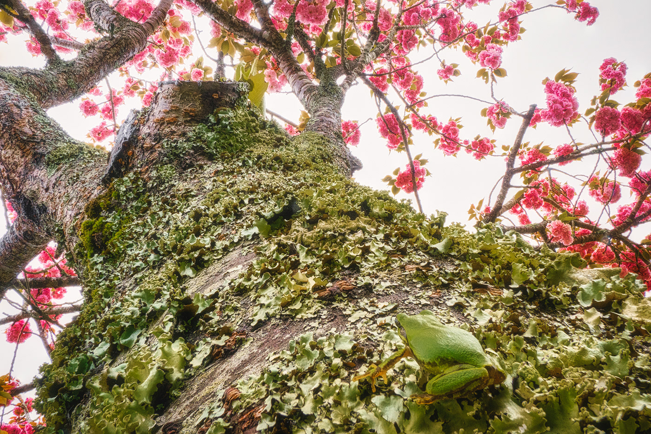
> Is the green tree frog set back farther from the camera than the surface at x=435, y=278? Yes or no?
No.
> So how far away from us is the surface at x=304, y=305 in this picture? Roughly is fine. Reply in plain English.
The z-distance from the camera to the surface at x=304, y=305 is 5 inches.
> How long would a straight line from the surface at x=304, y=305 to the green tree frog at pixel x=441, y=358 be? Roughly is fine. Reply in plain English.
Measured point to point, the surface at x=304, y=305 and the green tree frog at pixel x=441, y=358 are 2 inches apart.
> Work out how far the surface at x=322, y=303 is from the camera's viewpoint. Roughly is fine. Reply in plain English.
In camera coordinates, the surface at x=322, y=303 has a depth of 5 inches.
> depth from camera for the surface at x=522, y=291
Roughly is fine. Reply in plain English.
Along the camera's viewing axis, the surface at x=522, y=291 is 5 inches out.
